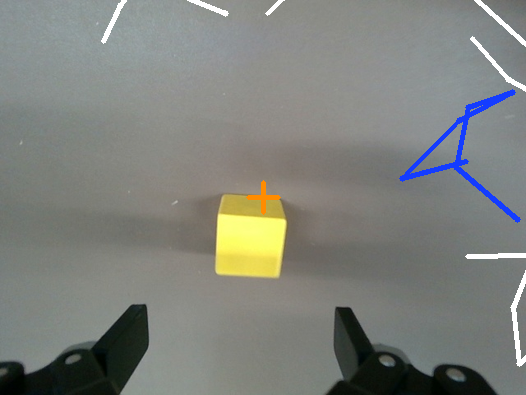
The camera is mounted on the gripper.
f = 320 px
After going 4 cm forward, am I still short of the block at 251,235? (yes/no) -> yes
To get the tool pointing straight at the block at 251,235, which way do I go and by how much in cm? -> 0.1 to the right / 2.5 up
